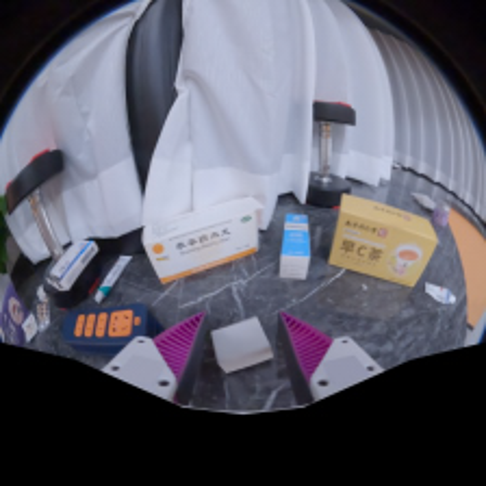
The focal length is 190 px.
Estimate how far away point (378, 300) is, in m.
0.209
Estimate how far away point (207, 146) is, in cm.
25.8
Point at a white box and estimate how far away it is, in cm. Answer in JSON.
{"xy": [189, 244], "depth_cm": 25.9}
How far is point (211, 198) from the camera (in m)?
0.301
